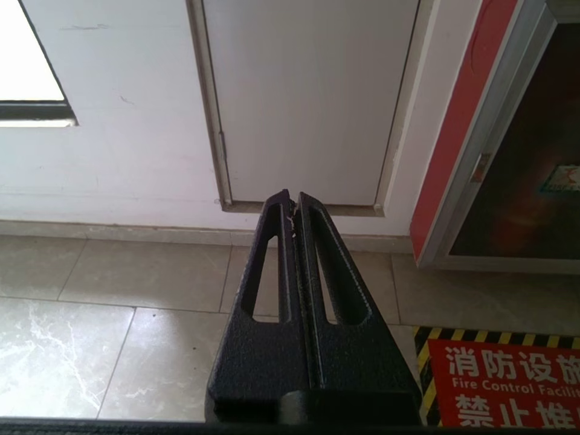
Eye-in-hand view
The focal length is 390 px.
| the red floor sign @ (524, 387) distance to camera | 1182 millimeters |
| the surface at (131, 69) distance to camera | 1011 millimeters |
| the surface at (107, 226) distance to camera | 1480 millimeters |
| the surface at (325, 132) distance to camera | 1186 millimeters |
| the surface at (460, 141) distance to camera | 974 millimeters |
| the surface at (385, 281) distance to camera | 1417 millimeters |
